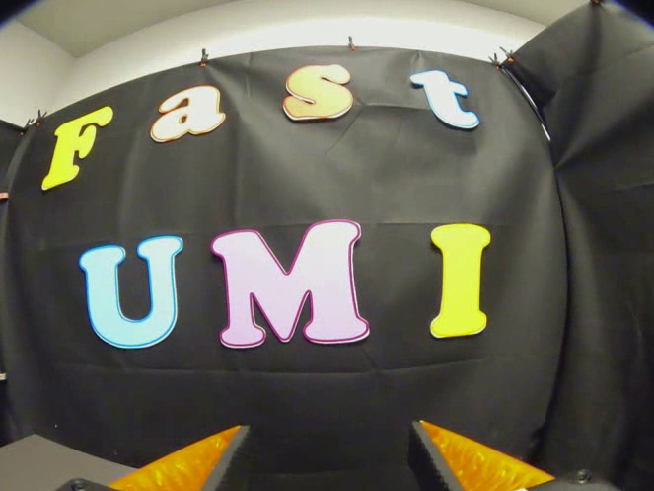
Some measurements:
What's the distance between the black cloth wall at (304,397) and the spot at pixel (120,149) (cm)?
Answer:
Approx. 96.0 cm.
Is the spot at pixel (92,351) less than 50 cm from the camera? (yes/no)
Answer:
No.
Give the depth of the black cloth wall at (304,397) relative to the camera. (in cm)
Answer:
Approx. 67.4 cm.
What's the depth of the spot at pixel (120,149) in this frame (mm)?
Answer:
Approx. 801 mm.
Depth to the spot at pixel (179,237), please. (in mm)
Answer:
Approx. 755 mm.
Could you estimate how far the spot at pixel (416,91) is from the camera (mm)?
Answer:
Approx. 857 mm.
